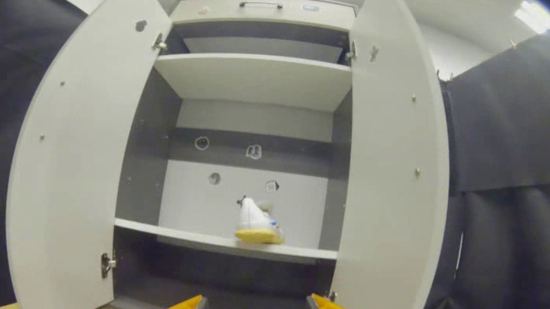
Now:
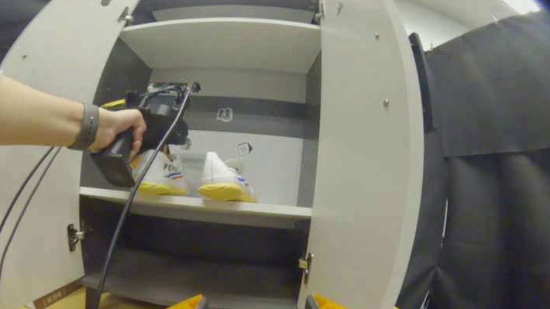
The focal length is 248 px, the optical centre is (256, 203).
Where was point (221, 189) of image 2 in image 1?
[257, 234]
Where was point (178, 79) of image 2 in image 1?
[209, 112]
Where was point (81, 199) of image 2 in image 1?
[116, 230]
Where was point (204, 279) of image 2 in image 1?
[229, 308]
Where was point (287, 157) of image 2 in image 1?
[313, 198]
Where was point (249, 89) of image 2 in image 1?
[278, 126]
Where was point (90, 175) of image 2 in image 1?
[125, 209]
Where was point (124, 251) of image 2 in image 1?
[152, 278]
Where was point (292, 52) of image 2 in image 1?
[321, 90]
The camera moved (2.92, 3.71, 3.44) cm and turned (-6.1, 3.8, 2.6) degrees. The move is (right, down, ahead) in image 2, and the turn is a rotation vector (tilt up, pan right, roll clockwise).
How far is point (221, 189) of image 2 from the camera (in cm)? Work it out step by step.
Same point in image 1: (257, 234)
Lens distortion: small
With the camera's turn undone = (257, 234) rotated by (6.1, -3.8, -2.6) degrees = (241, 208)
Shift in x = 241 − 221 = 20 px
Pixels from centre = 241 − 256 = -15 px
Depth = (focal length × move right − pixels from centre × move ahead) / shift = (248 × 2.92 − (-15) × 3.44) / 20 = (724.16 − (-51.6)) / 20 = 775.76 / 20 = 38.8 cm
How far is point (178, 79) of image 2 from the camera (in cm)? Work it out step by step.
Same point in image 1: (209, 112)
Lens distortion: too large to triangulate
Depth ≈ 67.4 cm
